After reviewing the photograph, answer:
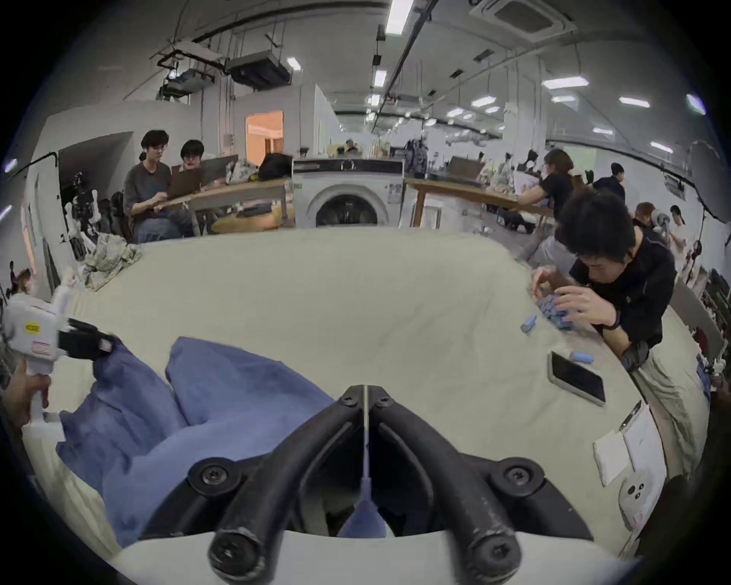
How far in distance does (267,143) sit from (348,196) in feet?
18.111

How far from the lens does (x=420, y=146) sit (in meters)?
1.284

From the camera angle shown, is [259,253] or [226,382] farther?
[259,253]

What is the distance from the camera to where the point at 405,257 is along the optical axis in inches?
23.10

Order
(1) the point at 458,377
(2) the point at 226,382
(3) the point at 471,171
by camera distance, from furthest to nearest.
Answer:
(3) the point at 471,171
(1) the point at 458,377
(2) the point at 226,382

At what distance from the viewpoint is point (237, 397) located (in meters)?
0.210

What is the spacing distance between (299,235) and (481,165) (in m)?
1.437

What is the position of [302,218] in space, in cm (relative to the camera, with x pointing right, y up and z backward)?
(-34.6, 41.2, -112.2)

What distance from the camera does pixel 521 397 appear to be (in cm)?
23.1

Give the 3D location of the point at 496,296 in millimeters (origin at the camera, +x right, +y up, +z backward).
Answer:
(304, -8, -444)

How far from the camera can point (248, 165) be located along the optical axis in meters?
1.038

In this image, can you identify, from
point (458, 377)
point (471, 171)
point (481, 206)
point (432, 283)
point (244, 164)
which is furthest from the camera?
point (481, 206)

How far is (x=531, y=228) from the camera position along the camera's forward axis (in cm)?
298.3

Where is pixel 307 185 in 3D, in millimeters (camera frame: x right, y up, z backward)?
(-303, 558, -1011)

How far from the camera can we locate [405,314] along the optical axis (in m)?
0.380

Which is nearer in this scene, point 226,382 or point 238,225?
point 226,382

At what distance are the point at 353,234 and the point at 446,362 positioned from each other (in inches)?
22.15

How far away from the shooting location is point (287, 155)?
1.012m

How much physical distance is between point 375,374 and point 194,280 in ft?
1.682

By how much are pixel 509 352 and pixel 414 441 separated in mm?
331

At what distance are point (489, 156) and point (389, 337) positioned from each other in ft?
23.718

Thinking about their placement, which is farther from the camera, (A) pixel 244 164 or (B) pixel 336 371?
(A) pixel 244 164

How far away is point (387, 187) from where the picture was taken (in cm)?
103.8
